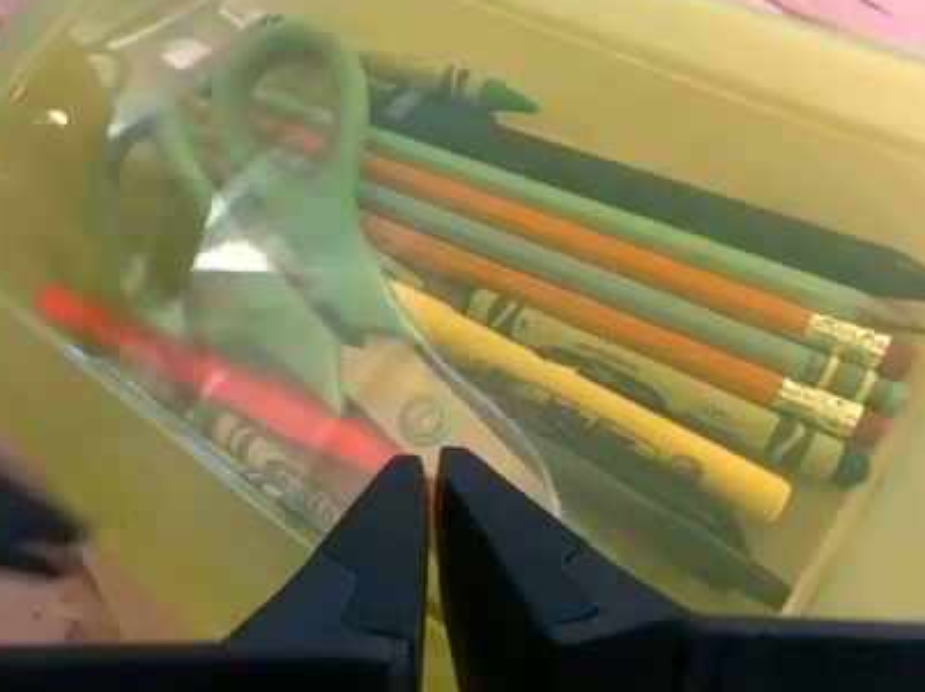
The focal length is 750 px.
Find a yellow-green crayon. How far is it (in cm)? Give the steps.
Position in the image: (721, 414)
Endpoints: (464, 306), (866, 476)
Apparent size = √((866 - 464)² + (476 - 306)²) = 436 px
Actual size ≈ 8.1 cm
Distance from the camera = focal length × actual size / apparent size = 750 × 8.1 / 436 = 13.9 cm
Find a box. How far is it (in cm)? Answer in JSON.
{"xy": [721, 97], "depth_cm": 16.4}
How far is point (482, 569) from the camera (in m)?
0.073
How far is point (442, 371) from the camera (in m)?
0.158
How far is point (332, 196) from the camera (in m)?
0.180
